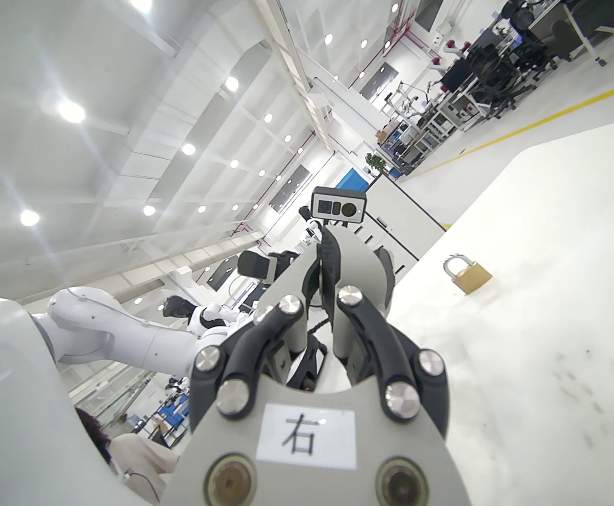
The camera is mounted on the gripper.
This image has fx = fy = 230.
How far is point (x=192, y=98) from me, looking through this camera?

9.8 ft

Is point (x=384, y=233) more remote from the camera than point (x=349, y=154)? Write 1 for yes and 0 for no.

0

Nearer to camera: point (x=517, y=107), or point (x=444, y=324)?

Point (x=444, y=324)

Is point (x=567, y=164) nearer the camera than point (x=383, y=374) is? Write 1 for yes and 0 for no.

0

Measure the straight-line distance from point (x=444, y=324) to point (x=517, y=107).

13.7 ft

